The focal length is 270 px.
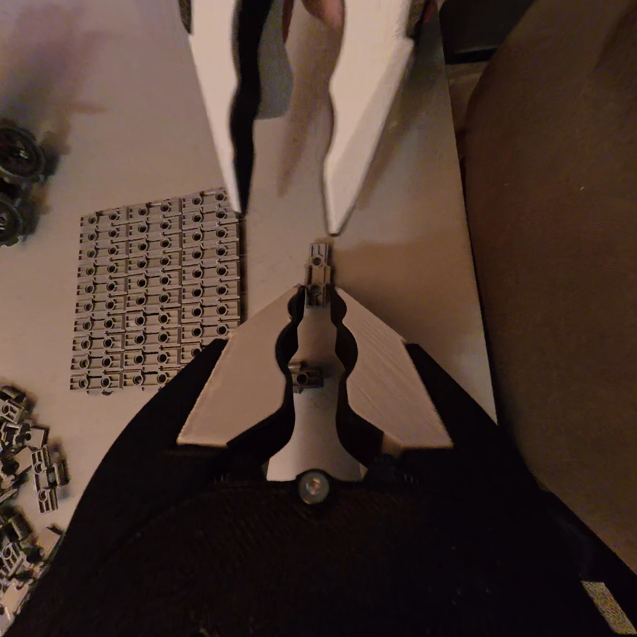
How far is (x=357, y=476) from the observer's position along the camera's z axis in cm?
14.2

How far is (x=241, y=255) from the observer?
0.555ft

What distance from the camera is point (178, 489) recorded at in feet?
0.18

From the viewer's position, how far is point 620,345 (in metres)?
0.11

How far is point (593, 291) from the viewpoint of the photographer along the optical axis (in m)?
0.11

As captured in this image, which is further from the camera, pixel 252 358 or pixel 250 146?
pixel 250 146

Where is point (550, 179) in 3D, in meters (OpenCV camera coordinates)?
(0.106, -0.063, 0.122)

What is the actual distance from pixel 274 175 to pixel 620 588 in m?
0.28

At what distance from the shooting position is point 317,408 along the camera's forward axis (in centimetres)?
15.0

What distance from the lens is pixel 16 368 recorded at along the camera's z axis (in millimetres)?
185

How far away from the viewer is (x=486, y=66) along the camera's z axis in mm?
149

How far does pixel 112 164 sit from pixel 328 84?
16.2 cm

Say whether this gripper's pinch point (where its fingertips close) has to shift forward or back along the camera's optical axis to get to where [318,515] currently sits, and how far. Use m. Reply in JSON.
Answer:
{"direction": "back", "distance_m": 0.103}

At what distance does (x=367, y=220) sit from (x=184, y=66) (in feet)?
0.60

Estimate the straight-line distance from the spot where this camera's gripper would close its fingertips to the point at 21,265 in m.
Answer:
0.22

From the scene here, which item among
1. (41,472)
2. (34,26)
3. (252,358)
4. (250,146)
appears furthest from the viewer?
(34,26)

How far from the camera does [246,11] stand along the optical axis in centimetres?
9.7

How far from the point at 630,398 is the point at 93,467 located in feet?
0.91

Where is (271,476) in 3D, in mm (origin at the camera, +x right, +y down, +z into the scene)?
(-26, 88, 149)

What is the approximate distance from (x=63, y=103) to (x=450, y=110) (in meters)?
0.29

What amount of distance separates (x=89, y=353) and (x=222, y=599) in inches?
7.31

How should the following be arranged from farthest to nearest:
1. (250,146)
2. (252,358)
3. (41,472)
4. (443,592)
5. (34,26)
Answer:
(34,26), (41,472), (250,146), (252,358), (443,592)

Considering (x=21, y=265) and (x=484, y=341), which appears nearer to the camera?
(x=484, y=341)

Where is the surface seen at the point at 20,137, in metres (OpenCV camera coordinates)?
(-0.202, -0.122, 0.181)

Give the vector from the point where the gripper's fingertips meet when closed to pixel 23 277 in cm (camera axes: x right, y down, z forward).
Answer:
(-21.4, -1.5, 4.2)

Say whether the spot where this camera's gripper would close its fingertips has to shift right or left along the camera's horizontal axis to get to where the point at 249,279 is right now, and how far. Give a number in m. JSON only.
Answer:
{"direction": "left", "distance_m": 0.043}

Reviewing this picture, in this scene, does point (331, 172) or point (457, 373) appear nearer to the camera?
point (331, 172)
